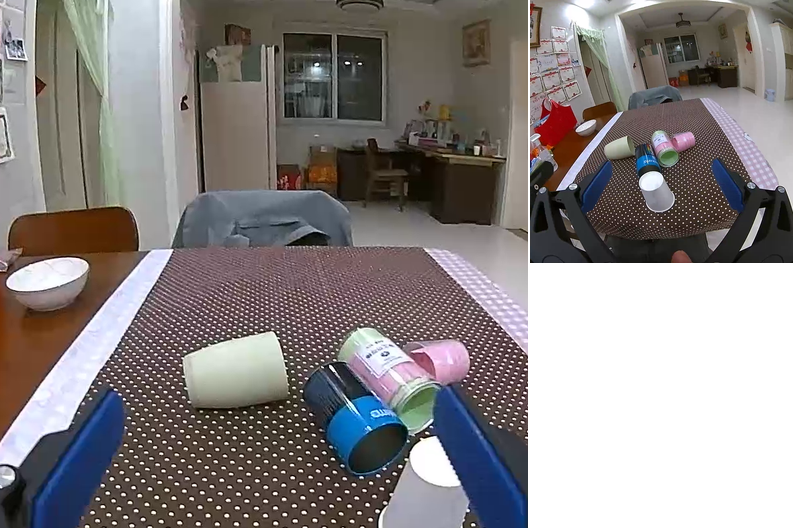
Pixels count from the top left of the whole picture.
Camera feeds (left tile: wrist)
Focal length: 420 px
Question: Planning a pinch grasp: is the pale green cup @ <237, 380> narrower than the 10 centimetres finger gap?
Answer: yes

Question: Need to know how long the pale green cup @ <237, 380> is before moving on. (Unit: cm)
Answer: Roughly 10.7 centimetres.

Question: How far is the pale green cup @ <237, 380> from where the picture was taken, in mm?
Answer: Roughly 421 millimetres.

